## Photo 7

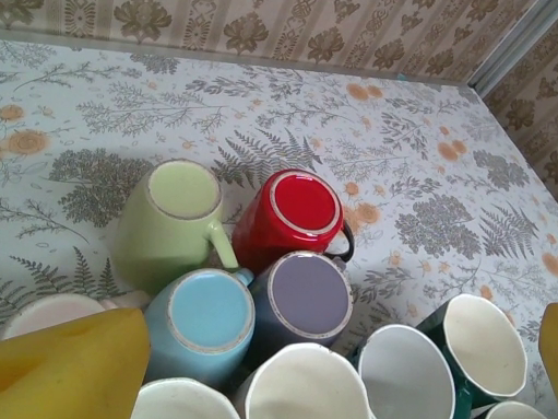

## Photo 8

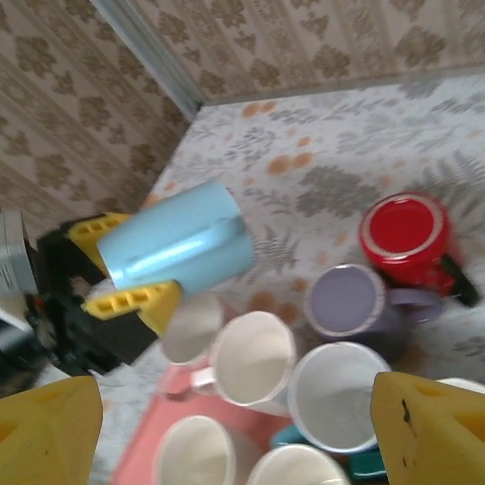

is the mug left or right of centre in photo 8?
right
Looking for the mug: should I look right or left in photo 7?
left
